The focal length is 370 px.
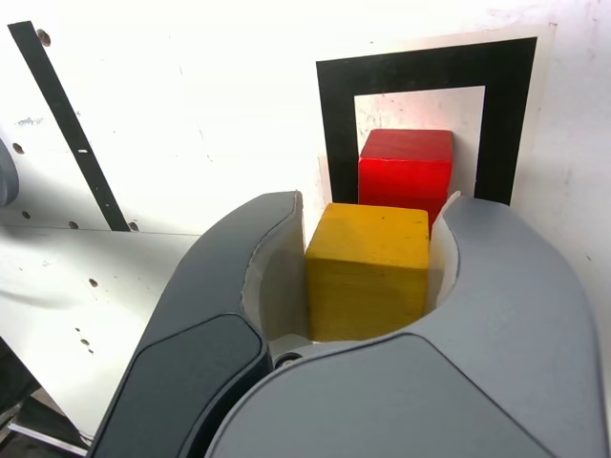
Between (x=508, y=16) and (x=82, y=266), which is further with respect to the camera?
(x=82, y=266)

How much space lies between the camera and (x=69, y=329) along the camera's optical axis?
42.0 cm

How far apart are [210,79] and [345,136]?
0.08 metres

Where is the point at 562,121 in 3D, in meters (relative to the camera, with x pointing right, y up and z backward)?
(0.120, 0.050, -0.170)

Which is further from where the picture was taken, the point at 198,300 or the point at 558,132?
the point at 558,132

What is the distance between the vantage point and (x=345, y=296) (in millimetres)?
123

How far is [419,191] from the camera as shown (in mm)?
163

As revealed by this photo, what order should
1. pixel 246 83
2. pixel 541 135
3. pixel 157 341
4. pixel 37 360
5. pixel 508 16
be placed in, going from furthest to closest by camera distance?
pixel 37 360, pixel 246 83, pixel 541 135, pixel 508 16, pixel 157 341

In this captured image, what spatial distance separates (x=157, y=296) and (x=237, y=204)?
5.65 inches

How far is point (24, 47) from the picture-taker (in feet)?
0.76

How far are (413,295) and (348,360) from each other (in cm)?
6.3

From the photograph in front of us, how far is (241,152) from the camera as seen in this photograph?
0.748 feet

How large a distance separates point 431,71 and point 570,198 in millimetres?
97

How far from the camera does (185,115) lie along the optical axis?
225 millimetres

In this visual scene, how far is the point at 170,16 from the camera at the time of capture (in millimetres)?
195

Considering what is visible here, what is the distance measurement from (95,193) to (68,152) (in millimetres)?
34

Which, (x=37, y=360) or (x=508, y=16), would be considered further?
(x=37, y=360)

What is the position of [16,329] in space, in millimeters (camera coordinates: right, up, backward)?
(-356, -125, -459)

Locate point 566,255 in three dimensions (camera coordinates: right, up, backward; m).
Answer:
(0.146, -0.014, -0.204)

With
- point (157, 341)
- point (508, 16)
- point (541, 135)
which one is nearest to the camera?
point (157, 341)

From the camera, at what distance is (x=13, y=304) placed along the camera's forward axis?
16.71 inches

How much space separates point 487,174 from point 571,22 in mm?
71

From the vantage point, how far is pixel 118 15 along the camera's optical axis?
203mm
